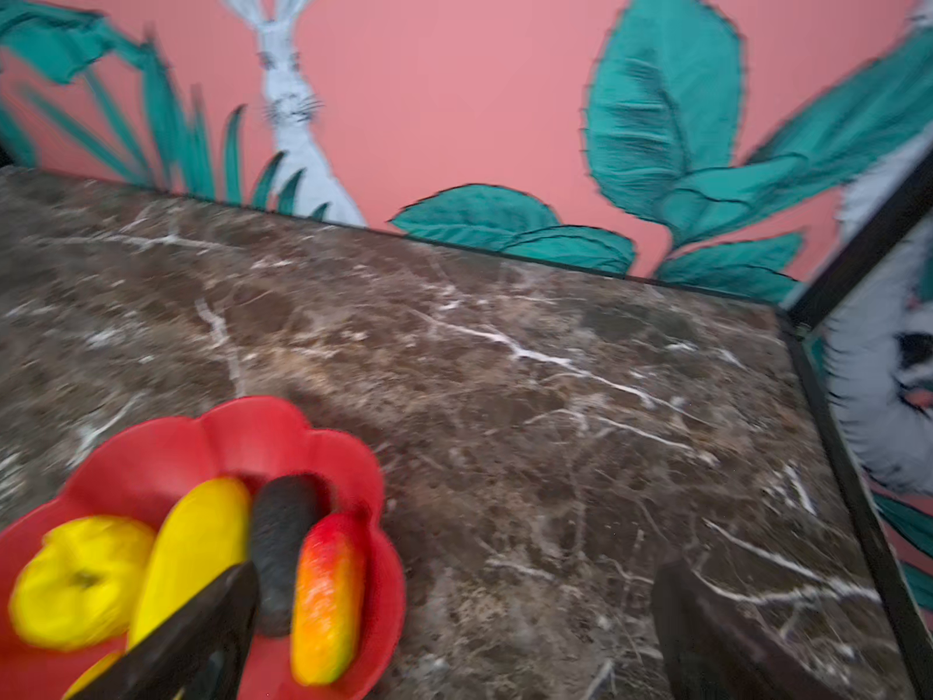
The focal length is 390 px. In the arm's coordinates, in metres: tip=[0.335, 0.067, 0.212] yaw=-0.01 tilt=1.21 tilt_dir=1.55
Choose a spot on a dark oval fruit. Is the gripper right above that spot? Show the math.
Dark oval fruit: pixel (288, 508)
Going straight down, the gripper lands at: (439, 682)
Error right in the picture ~ -0.101 m
Error up in the picture ~ 0.081 m
Picture right, in the arm's axes = (cos(yaw), sin(yaw)) = (cos(-0.01), sin(-0.01)) = (1.000, -0.010)
Picture up, in the arm's axes = (-sin(yaw), cos(yaw)) = (0.010, 1.000)
Move = error right * picture right + error up * picture up = -0.101 * (1.000, -0.010) + 0.081 * (0.010, 1.000) = (-0.100, 0.082) m
New position = tip + move = (0.335, 0.067) + (-0.100, 0.082) = (0.235, 0.149) m
Length of the move = sqrt((-0.100)**2 + 0.082**2) = 0.129 m
Lined up (within 0.02 m)? 0.129 >= 0.02, so no
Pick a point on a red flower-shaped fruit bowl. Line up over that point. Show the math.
Red flower-shaped fruit bowl: pixel (253, 438)
Going straight down, the gripper lands at: (439, 682)
Error right in the picture ~ -0.148 m
Error up in the picture ~ 0.140 m
Picture right, in the arm's axes = (cos(yaw), sin(yaw)) = (cos(-0.01), sin(-0.01)) = (1.000, -0.010)
Picture up, in the arm's axes = (-sin(yaw), cos(yaw)) = (0.010, 1.000)
Move = error right * picture right + error up * picture up = -0.148 * (1.000, -0.010) + 0.140 * (0.010, 1.000) = (-0.147, 0.141) m
New position = tip + move = (0.335, 0.067) + (-0.147, 0.141) = (0.188, 0.208) m
Length of the move = sqrt((-0.147)**2 + 0.141**2) = 0.204 m
Lined up before the move (within 0.02 m)? 0.204 >= 0.02, so no
